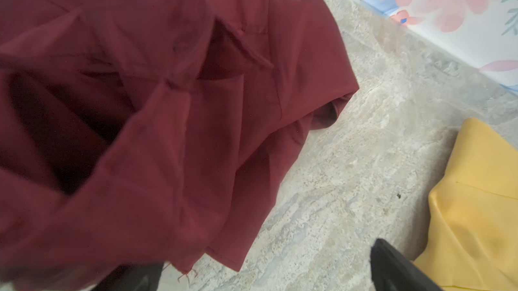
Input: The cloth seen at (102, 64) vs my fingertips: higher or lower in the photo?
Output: higher
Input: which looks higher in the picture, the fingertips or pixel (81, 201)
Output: pixel (81, 201)
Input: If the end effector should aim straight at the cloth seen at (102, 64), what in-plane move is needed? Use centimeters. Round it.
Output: 10 to the left and 6 up
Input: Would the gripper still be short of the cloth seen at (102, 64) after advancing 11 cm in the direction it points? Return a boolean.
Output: false
